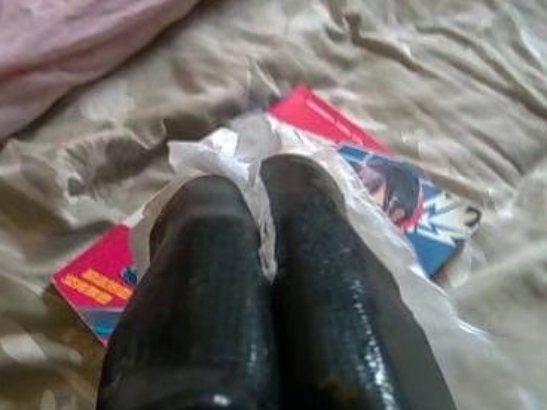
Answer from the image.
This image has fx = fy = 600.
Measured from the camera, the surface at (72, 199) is 0.347 m away.
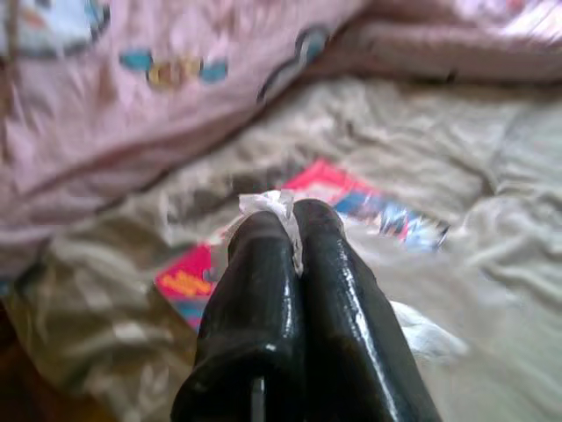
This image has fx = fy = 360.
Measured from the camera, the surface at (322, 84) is 0.473 m away.
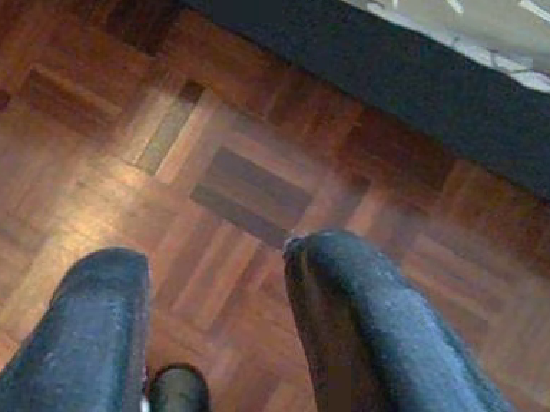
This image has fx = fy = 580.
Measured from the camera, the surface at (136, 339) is 0.068 m away.
